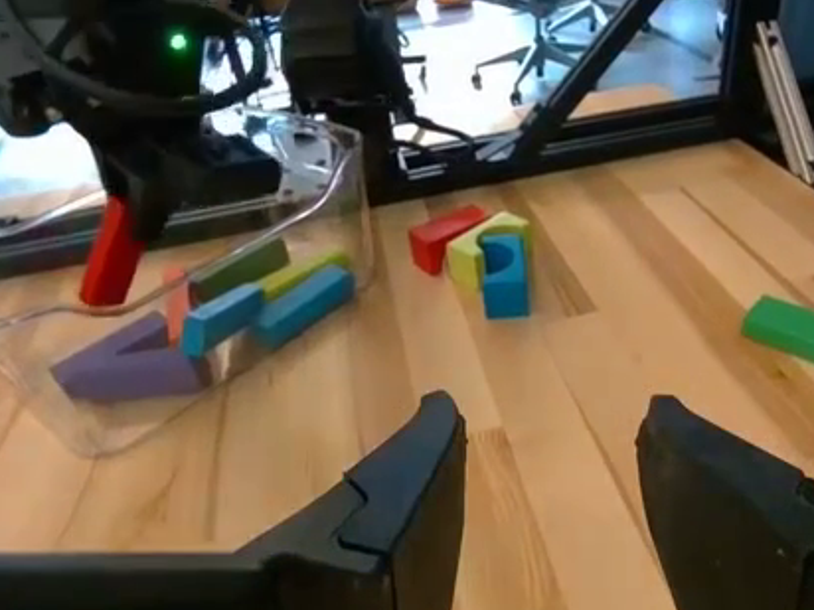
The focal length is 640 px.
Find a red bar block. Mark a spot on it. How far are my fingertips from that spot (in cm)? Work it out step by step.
Where the fingertips would meet: at (549, 430), depth ≈ 11.0 cm
Red bar block: at (441, 229), depth ≈ 47.9 cm
Forward = object depth - fingertip depth = 47.9 - 11.0 = 36.9 cm
Right of the fingertips ≈ -4.6 cm
Down from the fingertips ≈ -8.5 cm
Distance = √(forward² + right² + down²) = √(36.9² + (-4.6)² + (-8.5)²) = 38.1 cm
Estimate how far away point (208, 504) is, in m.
0.330
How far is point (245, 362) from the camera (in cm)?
41.4
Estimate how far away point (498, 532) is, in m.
0.302
